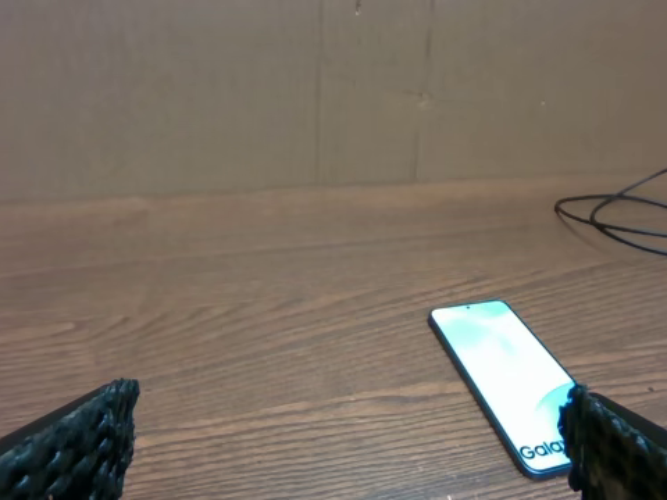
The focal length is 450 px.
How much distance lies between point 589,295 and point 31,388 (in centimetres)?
46.9

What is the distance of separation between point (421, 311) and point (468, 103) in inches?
14.60

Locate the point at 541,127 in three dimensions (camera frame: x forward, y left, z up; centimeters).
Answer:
(67.4, -31.9, 18.8)

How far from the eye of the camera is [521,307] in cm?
40.5

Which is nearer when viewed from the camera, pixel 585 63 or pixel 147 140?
pixel 147 140

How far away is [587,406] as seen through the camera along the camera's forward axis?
0.09 m

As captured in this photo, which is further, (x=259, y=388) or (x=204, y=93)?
(x=204, y=93)

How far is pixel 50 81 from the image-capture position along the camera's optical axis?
1.681 ft

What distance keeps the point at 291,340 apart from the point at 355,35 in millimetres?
396

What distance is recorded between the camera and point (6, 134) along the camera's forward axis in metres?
0.53

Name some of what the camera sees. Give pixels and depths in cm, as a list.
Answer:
- brown cardboard wall [327, 97]: 58.6 cm

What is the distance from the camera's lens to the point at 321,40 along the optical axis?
554 mm

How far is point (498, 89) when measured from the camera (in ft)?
2.07

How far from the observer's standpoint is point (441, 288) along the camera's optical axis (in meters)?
0.43

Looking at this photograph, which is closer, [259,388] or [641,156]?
[259,388]

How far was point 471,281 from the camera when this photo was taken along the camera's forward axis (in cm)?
44.1

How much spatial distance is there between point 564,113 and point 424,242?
14.23 inches

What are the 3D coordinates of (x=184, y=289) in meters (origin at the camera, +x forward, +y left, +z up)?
(0.417, 0.135, -0.036)
